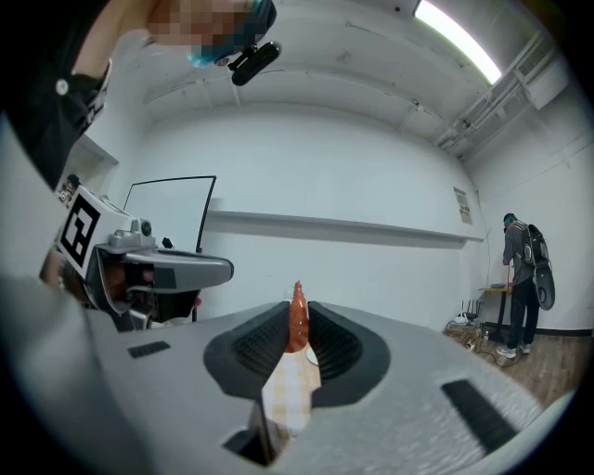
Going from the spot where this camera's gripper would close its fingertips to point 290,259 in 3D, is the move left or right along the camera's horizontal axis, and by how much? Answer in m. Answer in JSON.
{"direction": "left", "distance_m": 0.055}

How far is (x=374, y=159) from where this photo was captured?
1.27 meters

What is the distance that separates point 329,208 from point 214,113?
6.773 ft

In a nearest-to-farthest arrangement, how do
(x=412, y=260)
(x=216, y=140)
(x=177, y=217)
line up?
(x=177, y=217) < (x=412, y=260) < (x=216, y=140)

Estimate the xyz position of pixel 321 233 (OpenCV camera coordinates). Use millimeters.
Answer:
(215, -8, 1229)

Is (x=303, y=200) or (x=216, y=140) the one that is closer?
(x=303, y=200)

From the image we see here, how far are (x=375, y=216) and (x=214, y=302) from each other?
5.313ft

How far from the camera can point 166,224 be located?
2.991 ft

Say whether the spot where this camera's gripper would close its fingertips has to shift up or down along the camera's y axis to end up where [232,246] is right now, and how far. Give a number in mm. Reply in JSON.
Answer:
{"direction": "down", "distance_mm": 57}

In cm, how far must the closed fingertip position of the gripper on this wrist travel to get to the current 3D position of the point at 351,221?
111.6

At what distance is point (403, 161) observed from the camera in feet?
4.19

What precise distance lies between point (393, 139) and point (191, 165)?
94.98 inches

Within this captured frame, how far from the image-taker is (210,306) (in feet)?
3.53

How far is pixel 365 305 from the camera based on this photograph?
1.07m

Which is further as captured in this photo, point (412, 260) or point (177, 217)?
point (412, 260)

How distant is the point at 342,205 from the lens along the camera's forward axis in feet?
3.72

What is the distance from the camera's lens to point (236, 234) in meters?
1.23

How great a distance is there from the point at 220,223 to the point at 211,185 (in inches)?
15.44

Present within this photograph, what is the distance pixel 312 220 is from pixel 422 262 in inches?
48.49

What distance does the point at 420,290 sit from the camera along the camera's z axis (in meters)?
1.08

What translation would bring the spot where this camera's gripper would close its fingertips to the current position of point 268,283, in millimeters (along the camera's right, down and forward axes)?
(-235, 363, 1027)

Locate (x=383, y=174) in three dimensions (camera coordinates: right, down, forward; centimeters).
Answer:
(87.3, -60.1, 122.3)

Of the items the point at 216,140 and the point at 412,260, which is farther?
the point at 216,140

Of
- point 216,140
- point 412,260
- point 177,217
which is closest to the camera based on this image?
point 177,217

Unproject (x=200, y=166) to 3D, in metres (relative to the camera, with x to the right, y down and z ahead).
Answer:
(-1.006, -0.709, 1.210)

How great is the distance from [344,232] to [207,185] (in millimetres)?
1240

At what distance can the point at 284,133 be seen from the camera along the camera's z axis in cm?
130.9
